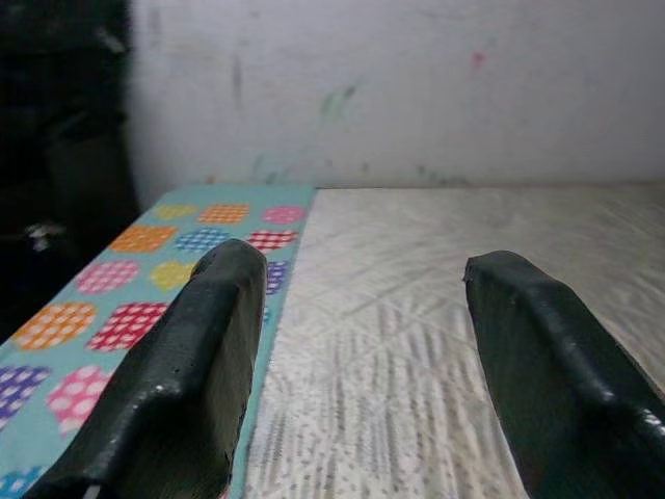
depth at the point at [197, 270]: 8 cm
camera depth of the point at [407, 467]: 51 cm
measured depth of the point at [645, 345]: 69 cm
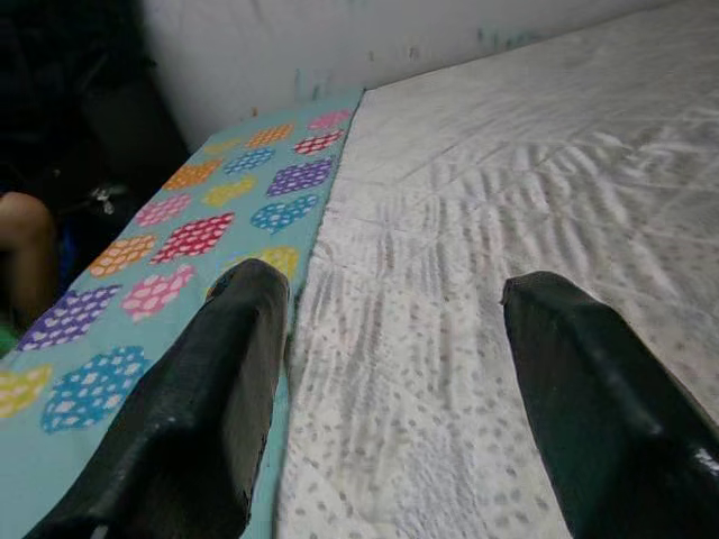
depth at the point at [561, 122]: 77 cm
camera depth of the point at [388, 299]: 52 cm
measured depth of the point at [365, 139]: 101 cm
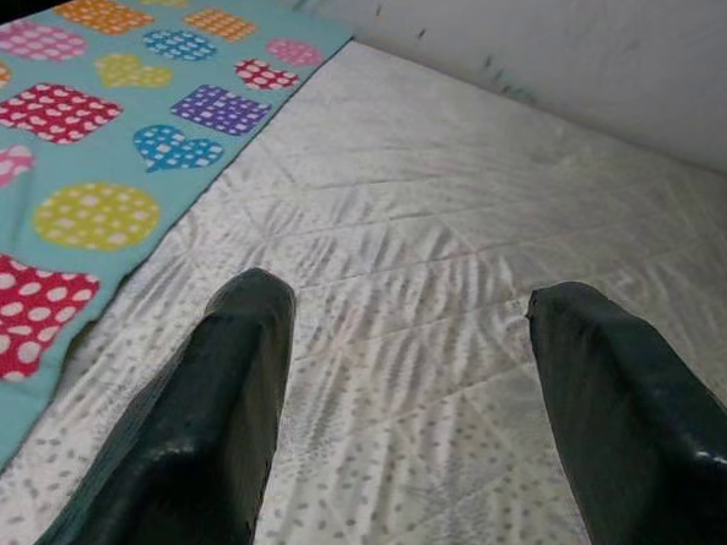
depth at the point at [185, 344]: 7 cm
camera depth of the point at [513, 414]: 56 cm
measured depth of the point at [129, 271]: 56 cm
